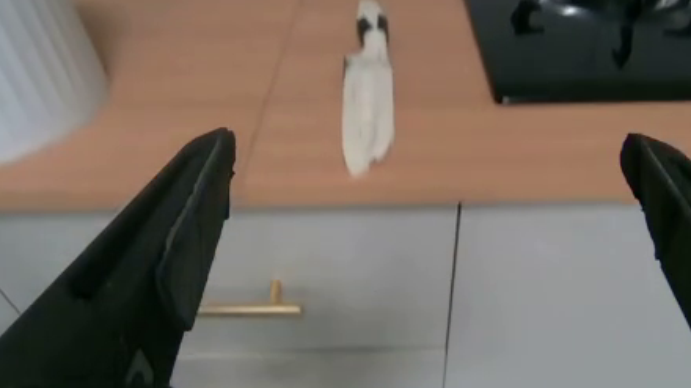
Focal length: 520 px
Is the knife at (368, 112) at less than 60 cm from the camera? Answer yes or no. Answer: yes
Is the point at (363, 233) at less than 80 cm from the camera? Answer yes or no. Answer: yes
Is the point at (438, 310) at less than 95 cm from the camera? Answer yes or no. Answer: yes
